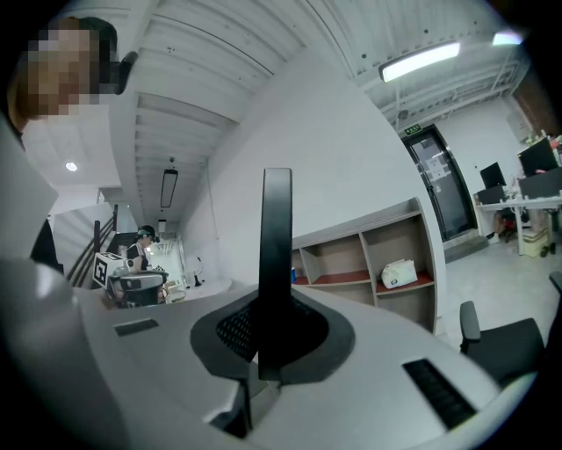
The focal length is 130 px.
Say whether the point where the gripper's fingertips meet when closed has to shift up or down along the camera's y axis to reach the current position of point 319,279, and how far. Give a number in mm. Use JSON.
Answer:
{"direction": "down", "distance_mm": 275}

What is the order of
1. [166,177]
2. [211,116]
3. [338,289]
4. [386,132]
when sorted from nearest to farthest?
1. [386,132]
2. [338,289]
3. [211,116]
4. [166,177]

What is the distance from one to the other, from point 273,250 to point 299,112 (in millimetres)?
1071

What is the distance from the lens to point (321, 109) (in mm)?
680

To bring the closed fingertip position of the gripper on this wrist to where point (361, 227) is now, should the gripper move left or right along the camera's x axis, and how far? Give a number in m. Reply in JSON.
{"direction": "right", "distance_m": 0.372}

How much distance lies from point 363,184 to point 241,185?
3.562 feet

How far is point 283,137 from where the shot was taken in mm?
896

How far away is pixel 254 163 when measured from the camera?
3.718 feet

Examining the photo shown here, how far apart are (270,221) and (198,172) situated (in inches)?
109.18

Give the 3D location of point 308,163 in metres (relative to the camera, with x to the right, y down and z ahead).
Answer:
(0.184, -0.359, 0.774)

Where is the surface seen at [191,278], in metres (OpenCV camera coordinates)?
(-1.156, 0.762, 1.490)

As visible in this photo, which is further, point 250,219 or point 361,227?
point 250,219

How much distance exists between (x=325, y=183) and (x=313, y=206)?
0.494ft

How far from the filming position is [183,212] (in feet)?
11.11

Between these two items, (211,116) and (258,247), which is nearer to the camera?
(258,247)

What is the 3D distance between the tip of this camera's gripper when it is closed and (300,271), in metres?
0.81

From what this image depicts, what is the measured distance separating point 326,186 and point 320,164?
0.14 metres

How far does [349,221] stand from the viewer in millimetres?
633

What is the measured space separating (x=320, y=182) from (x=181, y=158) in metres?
2.22

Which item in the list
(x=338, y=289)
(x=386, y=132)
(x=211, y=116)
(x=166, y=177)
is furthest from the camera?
(x=166, y=177)

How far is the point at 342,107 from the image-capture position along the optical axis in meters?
0.60

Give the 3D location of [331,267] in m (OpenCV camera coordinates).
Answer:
(0.300, 0.268, 0.705)

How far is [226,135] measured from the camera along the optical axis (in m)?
1.52

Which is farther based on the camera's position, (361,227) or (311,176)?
(311,176)

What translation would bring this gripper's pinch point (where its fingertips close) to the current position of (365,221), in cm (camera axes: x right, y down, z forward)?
(42.5, -4.7, 46.6)

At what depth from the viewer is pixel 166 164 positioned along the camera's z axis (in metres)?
1.70

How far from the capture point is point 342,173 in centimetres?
64.4
